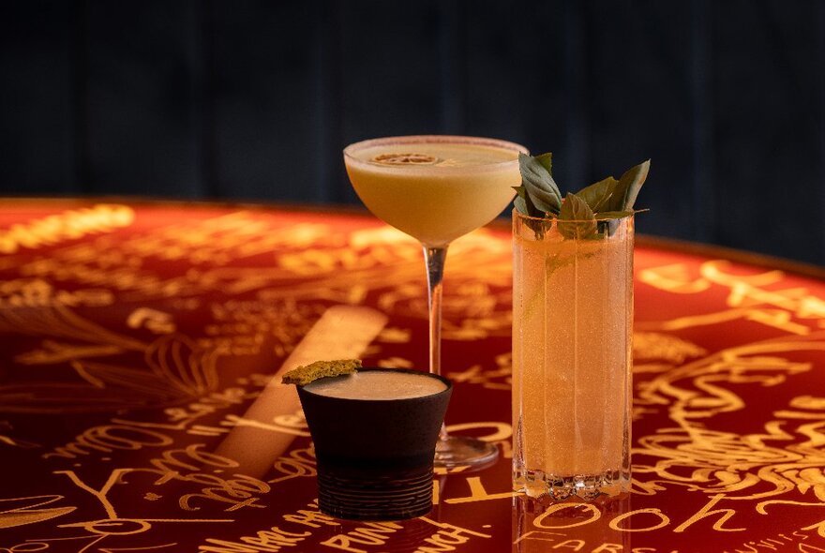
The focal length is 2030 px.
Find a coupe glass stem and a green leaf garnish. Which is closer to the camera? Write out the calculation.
Coupe glass stem: pixel (435, 309), depth ≈ 112.5 cm
Green leaf garnish: pixel (579, 202), depth ≈ 96.3 cm
Depths: 96.3 < 112.5
Answer: green leaf garnish
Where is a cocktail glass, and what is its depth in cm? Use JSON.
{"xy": [437, 217], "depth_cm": 111.7}
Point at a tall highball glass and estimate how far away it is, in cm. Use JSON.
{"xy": [572, 356], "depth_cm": 97.6}
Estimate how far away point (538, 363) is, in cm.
98.2
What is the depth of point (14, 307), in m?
1.409
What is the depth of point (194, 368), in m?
1.233
